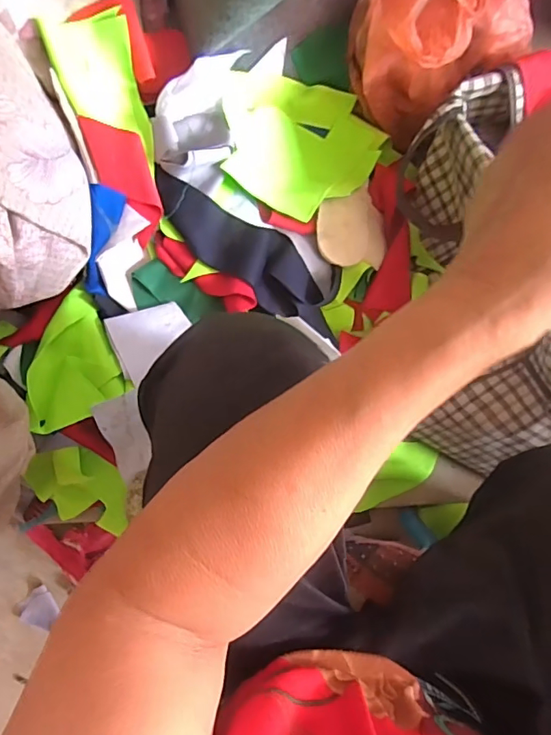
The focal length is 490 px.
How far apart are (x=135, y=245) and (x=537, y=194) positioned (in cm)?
46.4

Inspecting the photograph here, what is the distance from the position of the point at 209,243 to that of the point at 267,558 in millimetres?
433

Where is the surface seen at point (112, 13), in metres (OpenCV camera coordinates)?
(-0.167, -0.350, 0.536)

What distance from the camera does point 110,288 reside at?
568 millimetres

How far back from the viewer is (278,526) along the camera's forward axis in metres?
0.20

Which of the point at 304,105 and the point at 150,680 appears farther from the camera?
the point at 304,105

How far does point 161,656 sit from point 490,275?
0.636 ft

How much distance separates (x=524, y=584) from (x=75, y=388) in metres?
0.47

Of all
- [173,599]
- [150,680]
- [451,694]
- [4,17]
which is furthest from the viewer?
[4,17]

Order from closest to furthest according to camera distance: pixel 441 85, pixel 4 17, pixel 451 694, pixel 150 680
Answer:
pixel 150 680 < pixel 451 694 < pixel 4 17 < pixel 441 85

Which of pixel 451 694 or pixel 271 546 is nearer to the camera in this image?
pixel 271 546

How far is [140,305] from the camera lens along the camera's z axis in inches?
22.85

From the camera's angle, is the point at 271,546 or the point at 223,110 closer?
the point at 271,546

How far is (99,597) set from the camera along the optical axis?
0.20 meters

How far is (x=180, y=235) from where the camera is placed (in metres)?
0.56

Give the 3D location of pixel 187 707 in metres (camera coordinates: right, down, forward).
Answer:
(-0.036, 0.140, 0.185)

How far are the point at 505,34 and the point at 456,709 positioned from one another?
694 millimetres

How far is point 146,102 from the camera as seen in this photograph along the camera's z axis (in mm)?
578

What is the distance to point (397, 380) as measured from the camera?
0.19 metres

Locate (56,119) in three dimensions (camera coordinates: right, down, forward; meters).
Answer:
(-0.219, -0.242, 0.509)

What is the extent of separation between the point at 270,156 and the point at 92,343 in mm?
295

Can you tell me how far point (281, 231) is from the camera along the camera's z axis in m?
0.60

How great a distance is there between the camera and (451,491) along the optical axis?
2.263 feet
